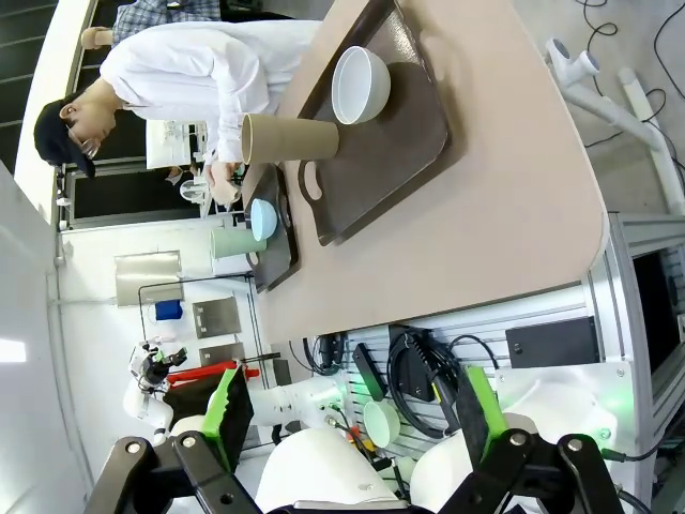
How far off is pixel x=63, y=58 from whoever took this picture? No need to be exact. -> 3.56 m.
How far do you reckon pixel x=125, y=174 is from pixel x=396, y=69? No need to be exact. -> 4.82 m.
Estimate how far from the lens pixel x=425, y=152 is. No need to be exact. -> 0.47 m.
